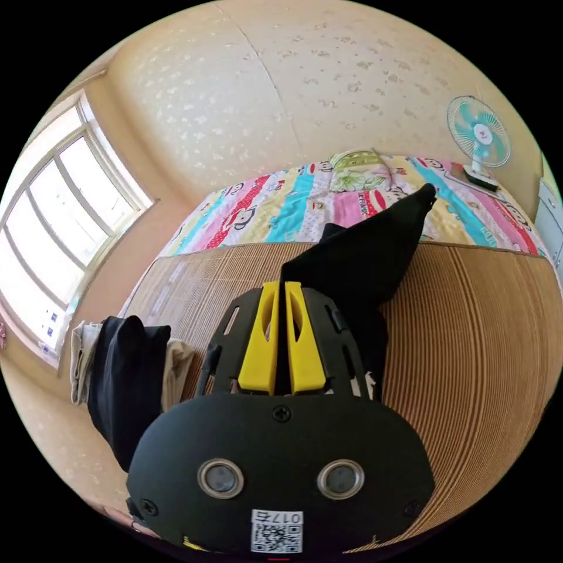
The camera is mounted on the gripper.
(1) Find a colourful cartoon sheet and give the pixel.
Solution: (x=281, y=205)
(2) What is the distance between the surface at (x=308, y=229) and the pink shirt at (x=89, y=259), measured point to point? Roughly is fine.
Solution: This photo doesn't show any pink shirt.
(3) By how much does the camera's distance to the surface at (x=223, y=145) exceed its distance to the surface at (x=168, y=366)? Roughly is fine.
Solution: about 56 centimeters
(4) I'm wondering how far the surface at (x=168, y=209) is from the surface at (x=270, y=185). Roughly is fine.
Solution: about 103 centimeters
